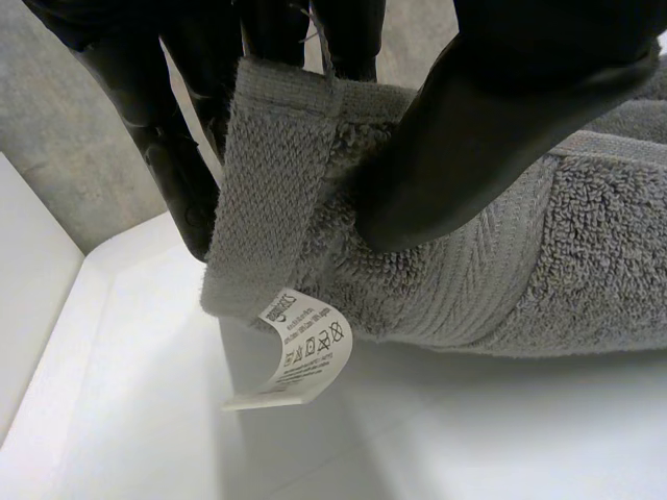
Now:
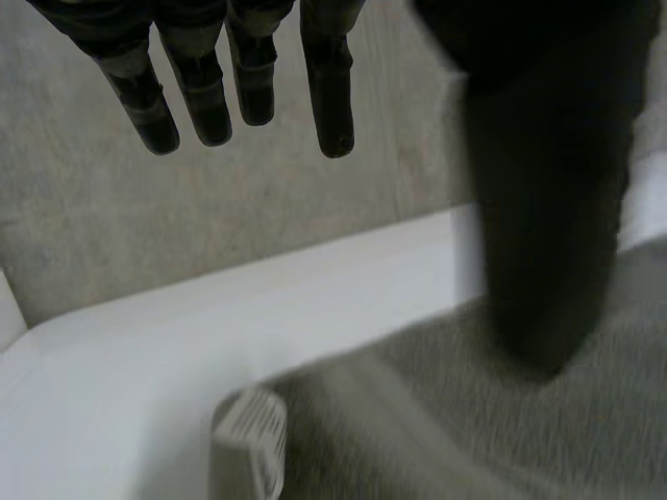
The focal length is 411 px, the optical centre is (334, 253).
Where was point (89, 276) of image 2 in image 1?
[120, 203]
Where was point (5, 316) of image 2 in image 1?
[64, 247]
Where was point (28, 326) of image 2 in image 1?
[84, 253]
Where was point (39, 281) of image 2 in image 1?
[79, 214]
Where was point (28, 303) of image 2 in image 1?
[76, 233]
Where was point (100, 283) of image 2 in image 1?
[132, 207]
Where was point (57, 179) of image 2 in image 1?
[68, 119]
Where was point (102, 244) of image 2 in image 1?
[124, 172]
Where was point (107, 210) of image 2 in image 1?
[121, 141]
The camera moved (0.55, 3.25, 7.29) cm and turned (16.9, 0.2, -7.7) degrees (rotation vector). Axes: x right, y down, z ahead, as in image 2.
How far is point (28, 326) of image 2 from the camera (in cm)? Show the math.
Same point in image 1: (84, 253)
Lens distortion: small
With the camera's turn undone = (84, 253) rotated by (-16.9, -0.2, 7.7) degrees = (68, 342)
Parallax in x = 68 - 28 = 40 px
Pixels from centre = 68 - 334 = -266 px
Depth = (focal length * move right - pixels from centre * move ahead) / parallax = (411 * 0.55 - (-266) * 7.29) / 40 = (226.05 - (-1939.14)) / 40 = 2165.19 / 40 = 54.1 cm
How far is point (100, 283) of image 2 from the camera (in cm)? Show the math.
Same point in image 1: (132, 207)
Lens distortion: small
With the camera's turn undone = (132, 207) rotated by (-16.9, -0.2, 7.7) degrees = (130, 302)
Parallax in x = 130 - 100 = 30 px
Pixels from centre = 130 - 334 = -204 px
Depth = (focal length * move right - pixels from centre * move ahead) / parallax = (411 * 0.55 - (-204) * 7.29) / 30 = (226.05 - (-1487.16)) / 30 = 1713.21 / 30 = 57.1 cm
